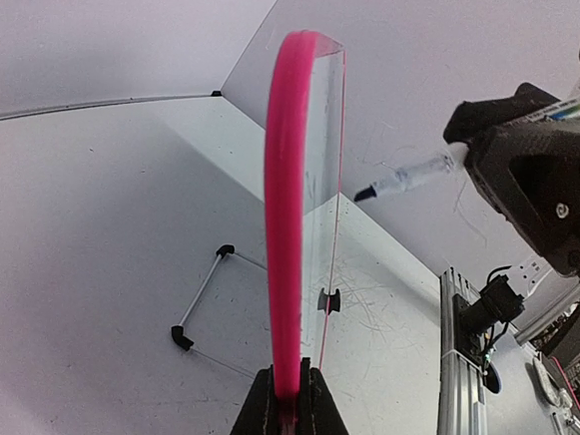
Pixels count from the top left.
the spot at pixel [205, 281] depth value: 36 cm
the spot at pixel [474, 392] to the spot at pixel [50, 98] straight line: 84 cm
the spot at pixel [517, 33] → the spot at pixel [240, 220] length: 69 cm
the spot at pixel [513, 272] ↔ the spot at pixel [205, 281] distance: 53 cm
